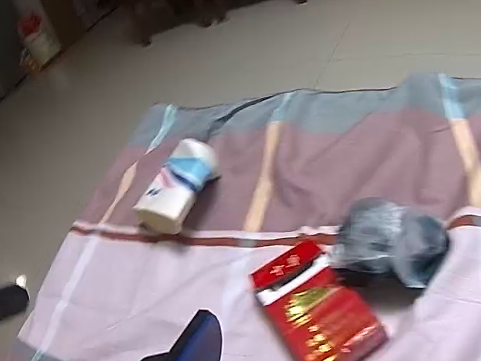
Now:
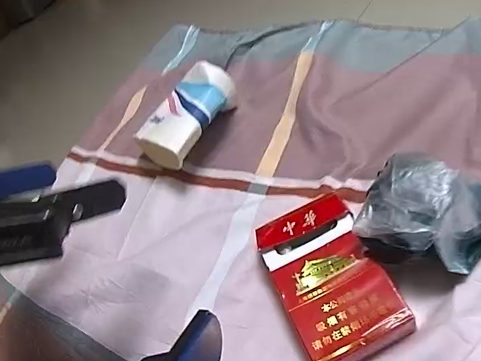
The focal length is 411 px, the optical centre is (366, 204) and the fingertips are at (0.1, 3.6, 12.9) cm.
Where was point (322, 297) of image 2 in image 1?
[309, 321]
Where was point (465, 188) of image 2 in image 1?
[413, 221]
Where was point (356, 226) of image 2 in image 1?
[330, 261]
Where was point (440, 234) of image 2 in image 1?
[396, 258]
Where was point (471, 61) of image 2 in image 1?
[414, 114]
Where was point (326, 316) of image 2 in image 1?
[313, 334]
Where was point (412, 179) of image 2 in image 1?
[370, 218]
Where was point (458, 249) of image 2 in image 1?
[413, 269]
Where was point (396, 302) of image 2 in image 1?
[369, 317]
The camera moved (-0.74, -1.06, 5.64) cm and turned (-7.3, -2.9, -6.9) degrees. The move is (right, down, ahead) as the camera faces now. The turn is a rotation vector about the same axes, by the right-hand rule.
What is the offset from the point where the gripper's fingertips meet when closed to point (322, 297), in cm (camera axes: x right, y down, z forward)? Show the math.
Same point in image 1: (309, 321)
Lens distortion: small
With the camera's turn undone = (309, 321) rotated by (7.3, 2.9, 6.9) degrees = (321, 260)
Parallax in y = 260 - 297 = -37 px
Pixels from centre = 260 - 204 = 56 px
Depth = (focal length * move down - pixels from centre * move ahead) / parallax = (411 * (-1.06) - 56 * 5.64) / (-37) = (-435.66 - 315.84) / (-37) = -751.5 / (-37) = 20.3 cm
Right of the camera = (x - centre x) * depth / focal length = (322 - 366) * 20.3 / 411 = -2.2 cm
Down from the camera = (y - centre y) * depth / focal length = (297 - 204) * 20.3 / 411 = 4.6 cm
Offset = (right, down, depth) - fingertips = (-2.2, 4.6, 20.3) - (0.1, 3.6, 12.9) = (-2.3, 1.0, 7.4) cm
Is that point where the fingertips would close? no
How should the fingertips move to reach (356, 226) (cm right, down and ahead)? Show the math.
Same point in image 1: (330, 261)
Lens distortion: small
With the camera's turn undone = (330, 261) rotated by (7.3, 2.9, 6.9) degrees = (348, 205)
Parallax in y = 205 - 226 = -21 px
Pixels from centre = 205 - 204 = 1 px
Depth = (focal length * move down - pixels from centre * move ahead) / parallax = (411 * (-1.06) - 1 * 5.64) / (-21) = (-435.66 - 5.64) / (-21) = -441.3 / (-21) = 21.0 cm
Right of the camera = (x - centre x) * depth / focal length = (356 - 366) * 21.0 / 411 = -0.5 cm
Down from the camera = (y - centre y) * depth / focal length = (226 - 204) * 21.0 / 411 = 1.1 cm
Offset = (right, down, depth) - fingertips = (-0.5, 1.1, 21.0) - (0.1, 3.6, 12.9) = (-0.6, -2.5, 8.1) cm
Is that point where the fingertips would close? no
